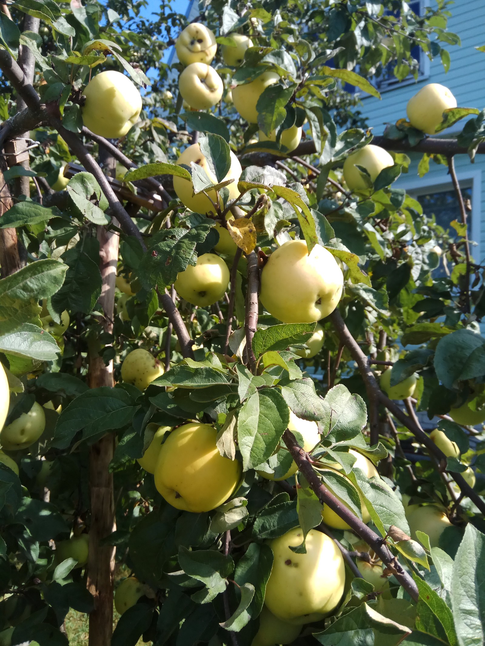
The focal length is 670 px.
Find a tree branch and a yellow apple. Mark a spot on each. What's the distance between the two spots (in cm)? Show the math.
Tree branch: at (347, 514), depth ≈ 47.8 cm
Yellow apple: at (304, 577), depth ≈ 56.2 cm
Offset in the image plane ≈ 8.0 cm
Depth offset = 56.2 - 47.8 = 8.4 cm
Total distance = √(offset in the image plane² + depth offset²) = √(8.0² + 8.4²) = 11.6 cm
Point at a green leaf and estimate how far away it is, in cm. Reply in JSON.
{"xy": [261, 426], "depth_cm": 47.7}
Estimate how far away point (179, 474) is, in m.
0.525
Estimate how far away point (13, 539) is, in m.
0.733
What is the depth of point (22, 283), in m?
0.434
